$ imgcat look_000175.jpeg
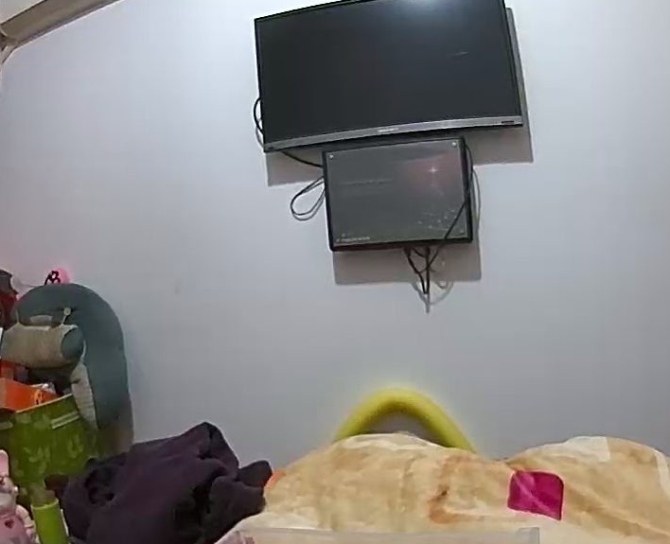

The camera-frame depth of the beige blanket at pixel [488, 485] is 0.80 m.
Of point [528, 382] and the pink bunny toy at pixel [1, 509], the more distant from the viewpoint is point [528, 382].
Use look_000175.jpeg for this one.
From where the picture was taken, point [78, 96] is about 1.91 m away.
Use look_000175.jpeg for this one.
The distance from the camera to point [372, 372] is 1.68 m.
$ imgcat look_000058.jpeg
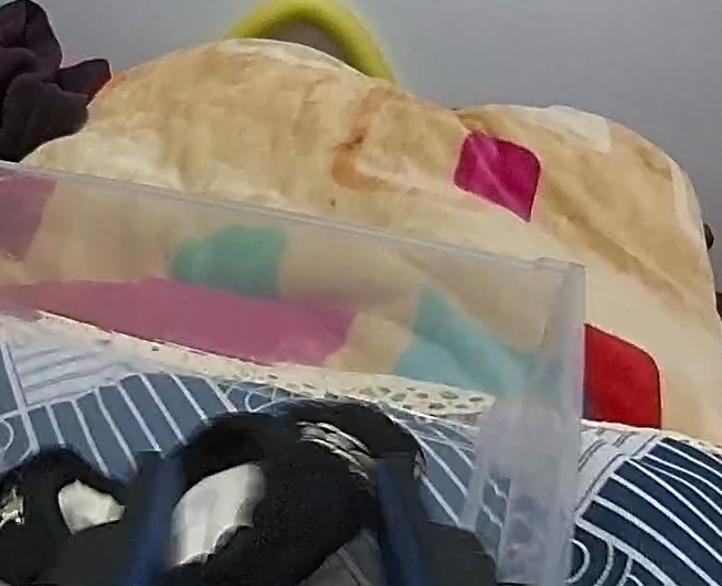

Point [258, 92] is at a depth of 0.68 m.
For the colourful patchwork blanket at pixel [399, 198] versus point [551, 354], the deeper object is the colourful patchwork blanket at pixel [399, 198].
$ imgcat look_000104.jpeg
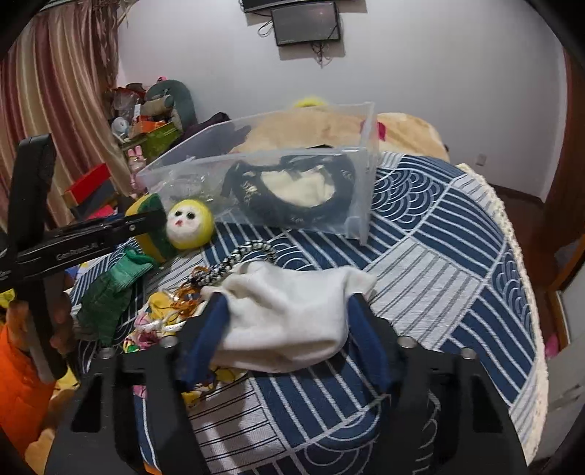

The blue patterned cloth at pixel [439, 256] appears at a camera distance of 0.13 m.
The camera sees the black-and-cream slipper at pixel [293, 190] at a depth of 0.15 m.
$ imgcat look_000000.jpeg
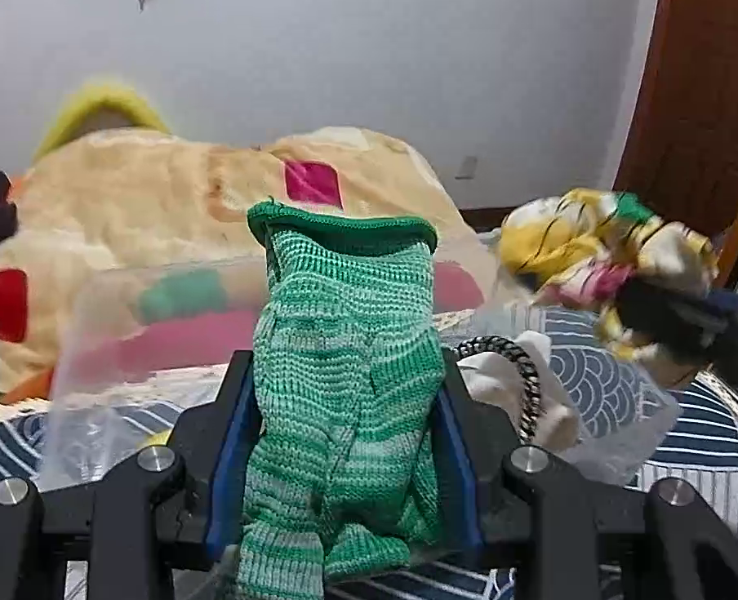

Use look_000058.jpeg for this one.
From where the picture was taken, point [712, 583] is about 0.18 m away.
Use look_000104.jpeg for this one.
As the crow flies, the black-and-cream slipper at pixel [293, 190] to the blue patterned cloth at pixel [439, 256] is 0.11 m.
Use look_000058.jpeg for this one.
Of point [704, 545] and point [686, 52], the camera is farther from point [686, 52].
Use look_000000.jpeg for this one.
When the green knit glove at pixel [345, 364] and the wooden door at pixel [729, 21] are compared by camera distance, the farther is the wooden door.
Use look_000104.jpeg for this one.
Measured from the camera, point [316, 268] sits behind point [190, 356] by 0.09 m.
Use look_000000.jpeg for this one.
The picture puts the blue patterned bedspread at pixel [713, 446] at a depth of 0.25 m.
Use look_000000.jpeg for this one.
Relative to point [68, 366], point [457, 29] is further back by 1.34 m.
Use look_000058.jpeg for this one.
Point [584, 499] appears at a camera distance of 0.22 m.
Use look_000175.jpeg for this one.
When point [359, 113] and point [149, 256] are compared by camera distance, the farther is point [149, 256].
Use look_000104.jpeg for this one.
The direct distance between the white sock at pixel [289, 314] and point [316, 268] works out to 0.06 m.
